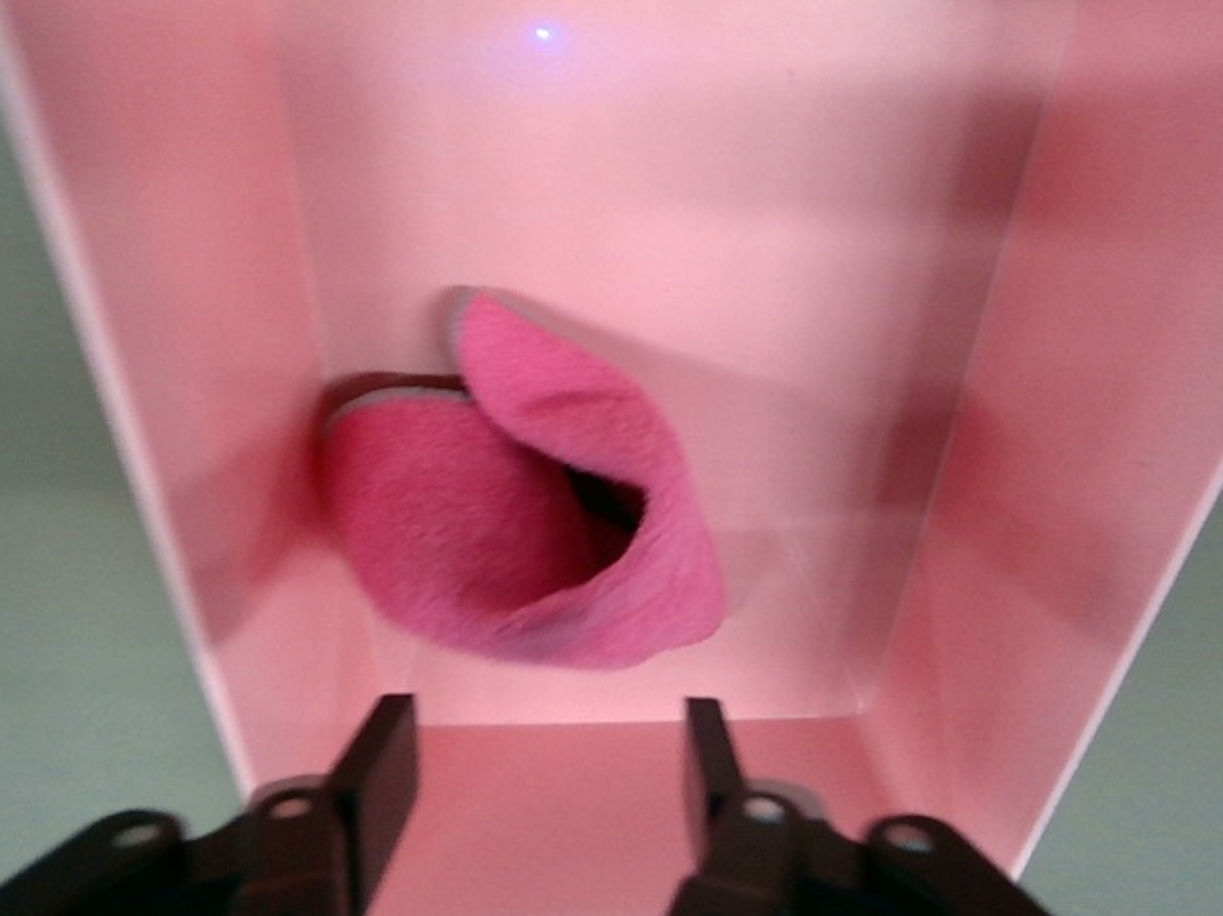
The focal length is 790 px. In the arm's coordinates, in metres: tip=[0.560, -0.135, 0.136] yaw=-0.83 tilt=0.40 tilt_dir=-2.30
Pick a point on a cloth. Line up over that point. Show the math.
Cloth: pixel (532, 495)
Spot straight below the gripper: (555, 487)
Offset right in the picture ~ -0.007 m
Offset up in the picture ~ 0.000 m
Picture right, in the arm's axes = (cos(yaw), sin(yaw)) = (cos(-0.83), sin(-0.83)) = (0.675, -0.738)
Picture up, in the arm's axes = (-sin(yaw), cos(yaw)) = (0.738, 0.675)
Move = offset right * picture right + offset up * picture up = -0.007 * (0.675, -0.738) + 0.000 * (0.738, 0.675) = (-0.005, 0.005) m
New position = tip + move = (0.560, -0.135) + (-0.005, 0.005) = (0.555, -0.130) m
Distance to move = sqrt((-0.005)**2 + 0.005**2) = 0.007 m
Lined up already (within 0.02 m)? 0.007 < 0.02, so yes
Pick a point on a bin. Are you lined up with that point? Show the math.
Bin: pixel (970, 367)
Spot straight below the gripper: (555, 487)
Offset right in the picture ~ 0.143 m
Offset up in the picture ~ 0.022 m
Picture right, in the arm's axes = (cos(yaw), sin(yaw)) = (cos(-0.83), sin(-0.83)) = (0.675, -0.738)
Picture up, in the arm's axes = (-sin(yaw), cos(yaw)) = (0.738, 0.675)
Move = offset right * picture right + offset up * picture up = 0.143 * (0.675, -0.738) + 0.022 * (0.738, 0.675) = (0.113, -0.091) m
New position = tip + move = (0.560, -0.135) + (0.113, -0.091) = (0.673, -0.226) m
Distance to move = sqrt(0.113**2 + (-0.091)**2) = 0.145 m
Lined up (within 0.02 m)? 0.145 >= 0.02, so no
